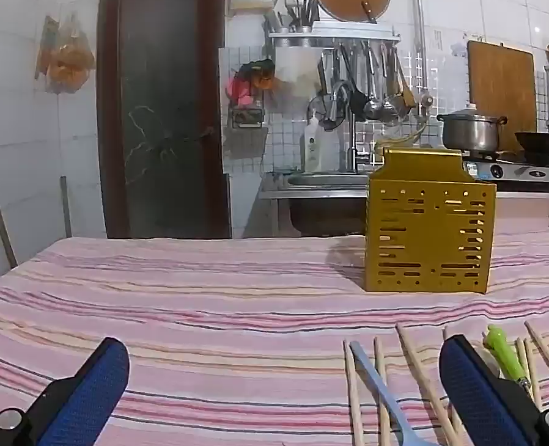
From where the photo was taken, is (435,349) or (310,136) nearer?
(435,349)

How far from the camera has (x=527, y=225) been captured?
1.26 meters

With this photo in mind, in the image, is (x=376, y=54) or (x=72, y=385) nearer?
(x=72, y=385)

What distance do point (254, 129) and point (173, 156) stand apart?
0.41 m

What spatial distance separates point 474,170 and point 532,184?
0.964 feet

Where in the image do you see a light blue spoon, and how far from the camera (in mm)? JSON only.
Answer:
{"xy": [405, 433], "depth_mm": 198}

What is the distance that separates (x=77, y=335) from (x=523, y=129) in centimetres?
209.1

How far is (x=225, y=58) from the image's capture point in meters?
1.63

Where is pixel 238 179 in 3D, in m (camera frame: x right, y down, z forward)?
(-0.167, -0.203, 1.762)

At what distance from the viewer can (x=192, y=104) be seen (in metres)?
1.70

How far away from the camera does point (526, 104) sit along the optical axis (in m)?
1.62

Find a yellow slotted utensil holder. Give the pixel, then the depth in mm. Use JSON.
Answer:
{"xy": [429, 228], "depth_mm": 402}

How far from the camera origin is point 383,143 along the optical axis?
1.63m

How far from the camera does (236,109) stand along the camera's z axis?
158.8 cm

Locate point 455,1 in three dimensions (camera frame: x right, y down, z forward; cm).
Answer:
(92.2, -115.1, 153.9)

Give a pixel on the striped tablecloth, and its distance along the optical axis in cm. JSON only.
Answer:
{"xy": [191, 311], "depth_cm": 38.2}

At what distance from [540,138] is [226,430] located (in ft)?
5.58

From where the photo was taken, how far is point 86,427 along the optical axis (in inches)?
2.86

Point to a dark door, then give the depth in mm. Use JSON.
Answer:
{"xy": [163, 103], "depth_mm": 1704}

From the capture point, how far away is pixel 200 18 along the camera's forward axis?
159.3 cm

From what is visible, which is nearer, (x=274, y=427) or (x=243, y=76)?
(x=274, y=427)
